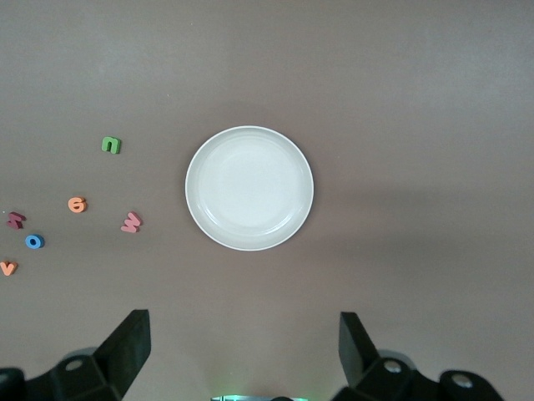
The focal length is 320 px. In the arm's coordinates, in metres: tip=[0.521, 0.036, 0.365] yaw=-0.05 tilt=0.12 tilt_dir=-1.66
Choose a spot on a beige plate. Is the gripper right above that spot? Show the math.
Beige plate: at (249, 187)
Where the gripper would land: (260, 185)
Offset right in the picture ≈ -0.018 m
Offset up in the picture ≈ -0.004 m
Picture right, in the arm's axes = (cos(yaw), sin(yaw)) = (cos(-0.05), sin(-0.05)) = (0.999, -0.050)
Picture up, in the arm's axes = (-sin(yaw), cos(yaw)) = (0.050, 0.999)
Move = offset right × picture right + offset up × picture up = -0.018 × (0.999, -0.050) + (-0.004) × (0.050, 0.999) = (-0.018, -0.003) m
Goal = tip + move = (0.521, 0.036) + (-0.018, -0.003) = (0.503, 0.033) m
Length of the move = √((-0.018)² + (-0.003)²) = 0.018 m
Lined up (within 0.02 m)? 0.018 < 0.02, so yes
